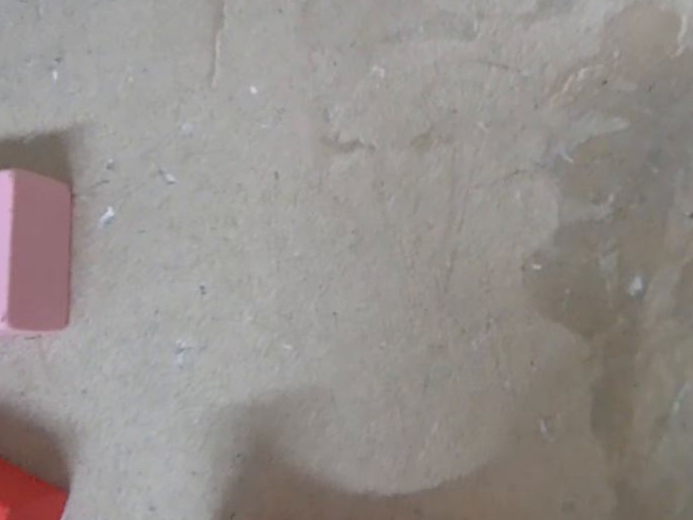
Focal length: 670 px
The surface at column 44, row 376 appears at a camera distance of 0.152 meters.
The camera's distance to the surface at column 329, row 159 comes out to 0.135 meters.
The surface at column 399, row 339 lies at roughly 0.126 meters from the camera.
